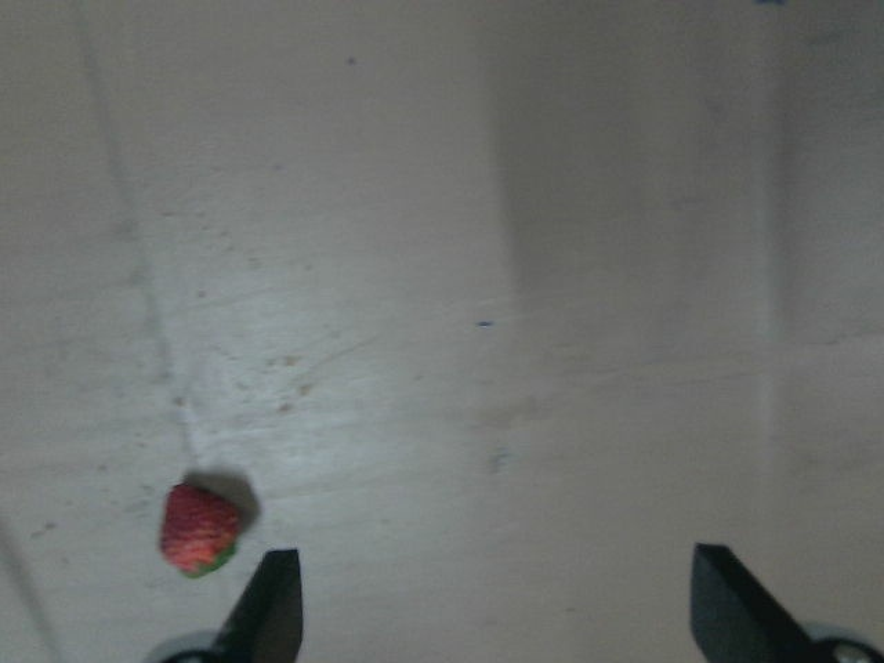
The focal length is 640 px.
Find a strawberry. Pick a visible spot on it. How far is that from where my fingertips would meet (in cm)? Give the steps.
Where the fingertips would meet: pixel (492, 564), depth: about 16.0 cm
Strawberry: pixel (200, 524), depth: about 27.1 cm
Ahead = object depth - fingertip depth = 27.1 - 16.0 = 11.1 cm
Right of the fingertips: about -11.5 cm
Down from the fingertips: about 2.3 cm
Total distance = sqrt(ahead^2 + right^2 + down^2) = sqrt(11.1^2 + (-11.5)^2 + 2.3^2) = 16.1 cm
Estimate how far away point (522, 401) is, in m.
0.268
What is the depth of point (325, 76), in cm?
23.6
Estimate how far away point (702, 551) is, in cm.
14.1
